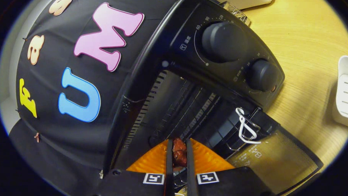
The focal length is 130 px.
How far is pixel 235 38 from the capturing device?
80 mm

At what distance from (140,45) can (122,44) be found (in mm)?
92

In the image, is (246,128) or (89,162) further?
(89,162)

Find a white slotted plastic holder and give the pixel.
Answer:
[347,90]

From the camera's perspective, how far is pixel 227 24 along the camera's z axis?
0.074m

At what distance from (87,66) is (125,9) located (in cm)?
39.2

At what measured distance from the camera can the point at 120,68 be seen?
56.5 centimetres

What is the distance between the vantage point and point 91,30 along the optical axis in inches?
17.79

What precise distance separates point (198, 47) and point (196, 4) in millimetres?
44

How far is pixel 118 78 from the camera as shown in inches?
22.96

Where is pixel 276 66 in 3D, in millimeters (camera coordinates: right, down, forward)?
(114, -38, 101)

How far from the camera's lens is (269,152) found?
0.111 metres

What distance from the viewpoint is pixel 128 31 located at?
1.631 feet

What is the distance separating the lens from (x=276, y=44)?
6.27 inches

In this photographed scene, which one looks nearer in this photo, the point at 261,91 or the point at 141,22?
the point at 261,91

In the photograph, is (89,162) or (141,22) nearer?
(141,22)

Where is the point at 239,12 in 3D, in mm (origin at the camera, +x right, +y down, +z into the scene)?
(182, -267, 230)

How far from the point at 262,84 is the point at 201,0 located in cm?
10.8
